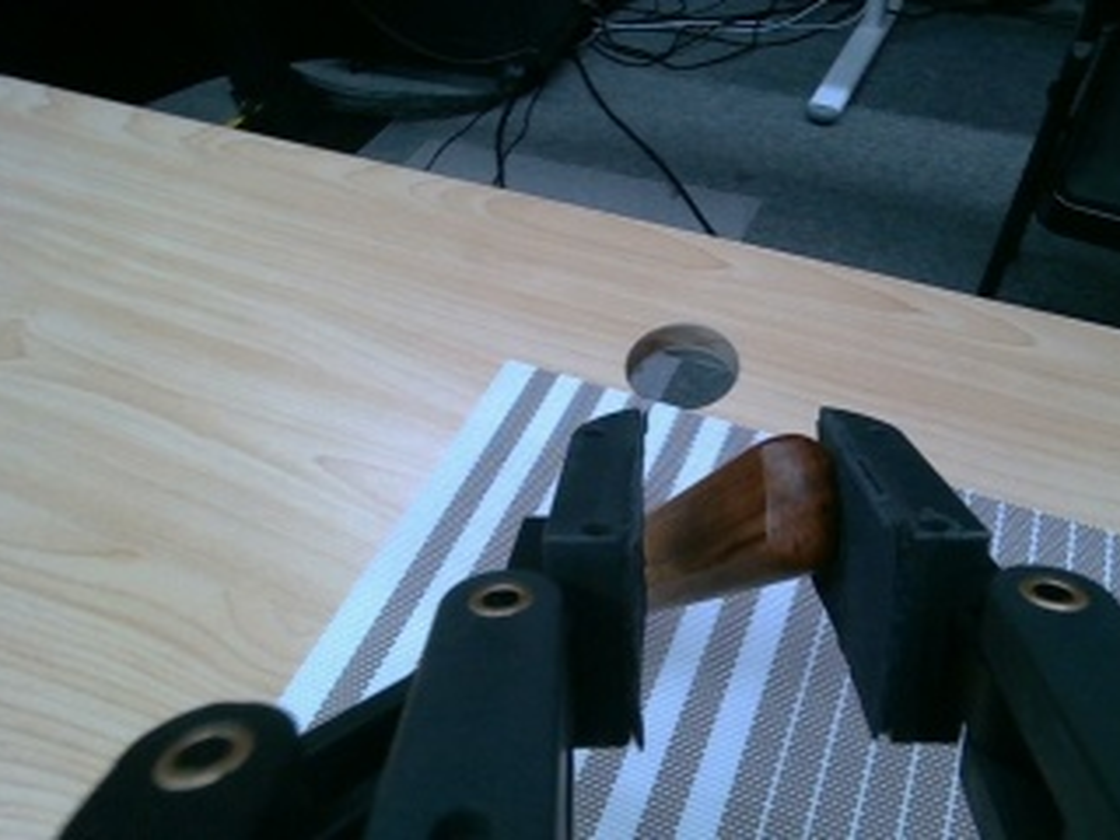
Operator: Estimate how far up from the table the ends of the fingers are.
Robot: 16 cm
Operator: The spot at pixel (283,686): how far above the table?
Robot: 0 cm
